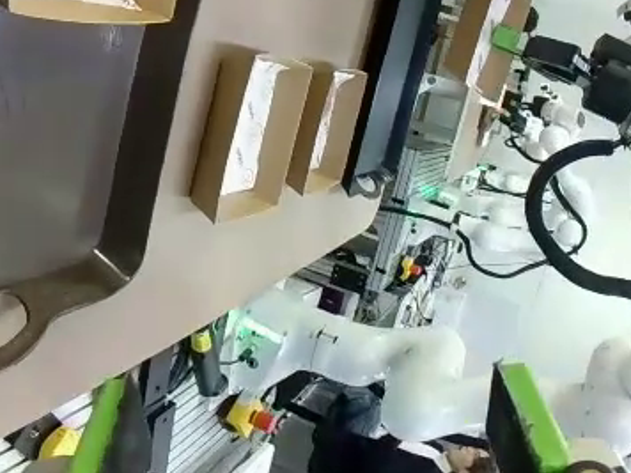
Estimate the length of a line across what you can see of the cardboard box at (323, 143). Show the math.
Physical size ≈ 14.5 cm
Opposite edges: (312, 192), (340, 71)
Size in pixels = √((340 − 312)² + (192 − 71)²) = 124 px
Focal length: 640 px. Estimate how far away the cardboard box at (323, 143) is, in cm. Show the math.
Depth = focal length × physical size / size in pixels = 640 × 14.5 / 124 = 74.8 cm
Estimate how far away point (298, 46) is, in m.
0.638
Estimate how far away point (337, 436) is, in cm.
353.0
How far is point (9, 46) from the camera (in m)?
0.292
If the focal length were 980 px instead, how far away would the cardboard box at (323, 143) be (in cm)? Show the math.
Depth = focal length × physical size / size in pixels = 980 × 14.5 / 124 = 114.6 cm
